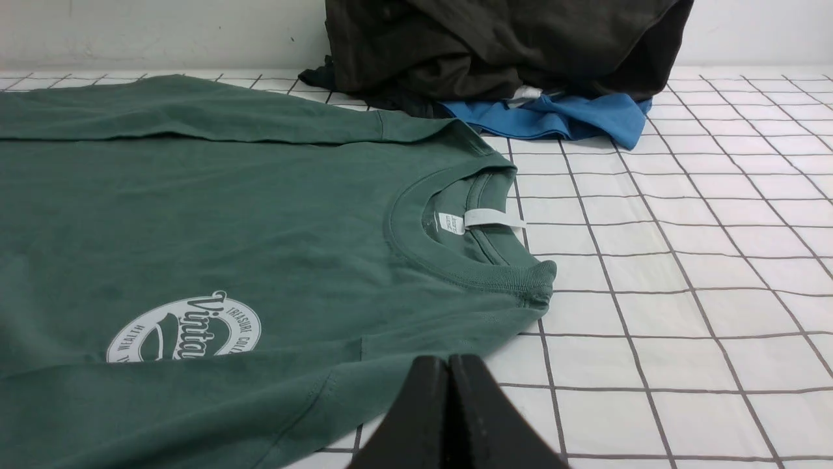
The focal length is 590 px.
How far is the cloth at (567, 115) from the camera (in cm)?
56.7
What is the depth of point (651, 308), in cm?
35.8
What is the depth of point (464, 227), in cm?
43.6
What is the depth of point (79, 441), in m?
0.28
